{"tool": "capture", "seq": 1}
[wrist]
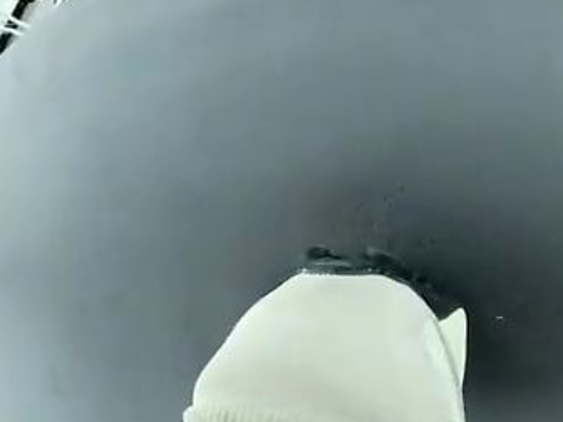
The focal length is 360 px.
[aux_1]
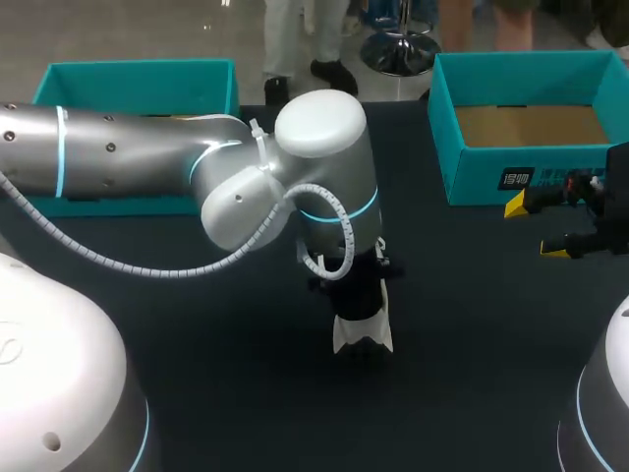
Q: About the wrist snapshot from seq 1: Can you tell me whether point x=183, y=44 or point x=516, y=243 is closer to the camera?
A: Should be point x=516, y=243.
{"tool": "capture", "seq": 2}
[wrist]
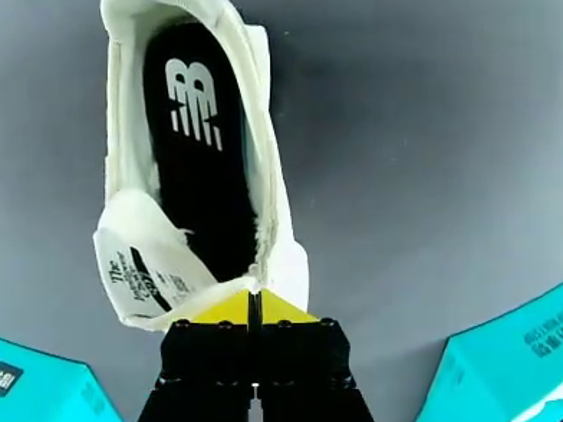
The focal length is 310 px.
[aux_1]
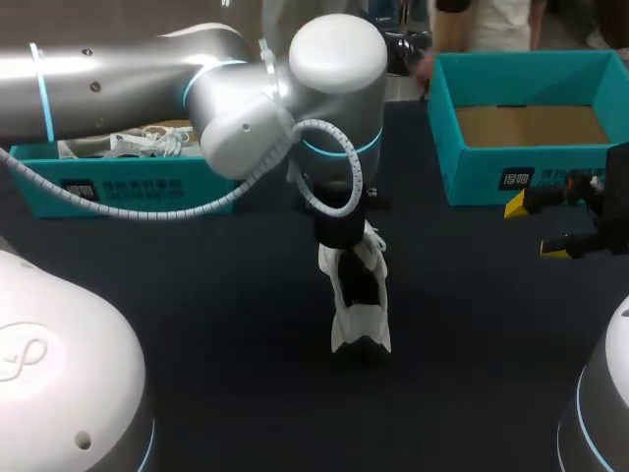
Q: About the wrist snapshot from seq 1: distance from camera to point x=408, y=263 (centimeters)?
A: Estimated at 15.2 centimetres.
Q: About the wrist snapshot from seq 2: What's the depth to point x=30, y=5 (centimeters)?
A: Estimated at 15.8 centimetres.
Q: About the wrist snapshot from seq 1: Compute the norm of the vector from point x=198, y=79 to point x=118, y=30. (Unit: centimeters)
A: 13.4 centimetres or so.
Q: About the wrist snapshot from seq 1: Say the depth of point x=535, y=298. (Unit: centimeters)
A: Maybe 12.8 centimetres.
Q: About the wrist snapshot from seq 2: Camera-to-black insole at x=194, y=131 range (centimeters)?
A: 17.3 centimetres from the camera.
